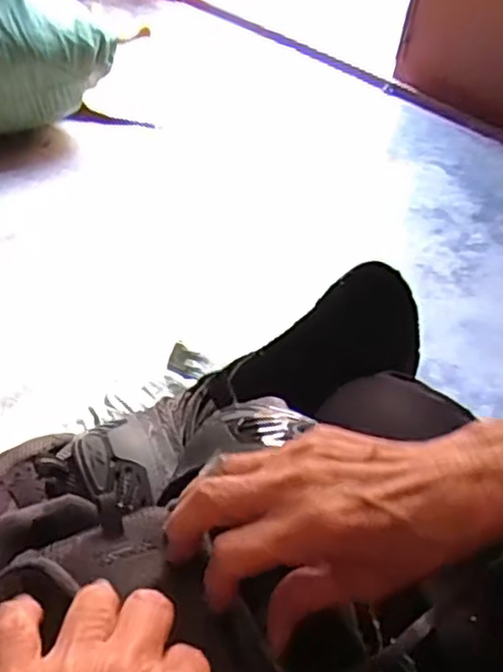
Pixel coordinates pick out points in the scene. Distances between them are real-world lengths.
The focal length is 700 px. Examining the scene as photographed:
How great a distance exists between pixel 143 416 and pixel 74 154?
1177 mm

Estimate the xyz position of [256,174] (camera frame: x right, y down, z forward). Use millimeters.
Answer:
(1, -360, 1675)

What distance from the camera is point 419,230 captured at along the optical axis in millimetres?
1465

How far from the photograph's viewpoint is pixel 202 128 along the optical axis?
1.69 m

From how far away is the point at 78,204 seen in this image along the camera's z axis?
60.67 inches

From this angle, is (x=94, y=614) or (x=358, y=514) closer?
(x=94, y=614)

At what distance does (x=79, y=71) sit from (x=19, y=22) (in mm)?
154

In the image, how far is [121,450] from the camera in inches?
20.60

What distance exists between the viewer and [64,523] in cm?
37.4

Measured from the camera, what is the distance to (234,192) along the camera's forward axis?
1701 mm

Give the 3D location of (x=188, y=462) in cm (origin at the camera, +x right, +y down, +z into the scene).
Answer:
(-4.0, 7.9, 42.7)

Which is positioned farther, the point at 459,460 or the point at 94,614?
the point at 459,460

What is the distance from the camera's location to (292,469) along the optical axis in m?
0.31

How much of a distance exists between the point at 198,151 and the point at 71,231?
0.38m

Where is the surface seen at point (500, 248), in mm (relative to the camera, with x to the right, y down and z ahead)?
(462, -157, 1447)

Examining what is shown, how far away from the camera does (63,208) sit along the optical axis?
1.49 metres

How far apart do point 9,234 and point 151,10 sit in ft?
3.47

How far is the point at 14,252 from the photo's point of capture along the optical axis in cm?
135.1

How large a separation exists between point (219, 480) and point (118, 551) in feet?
0.22

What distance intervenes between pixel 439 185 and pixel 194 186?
20.80 inches
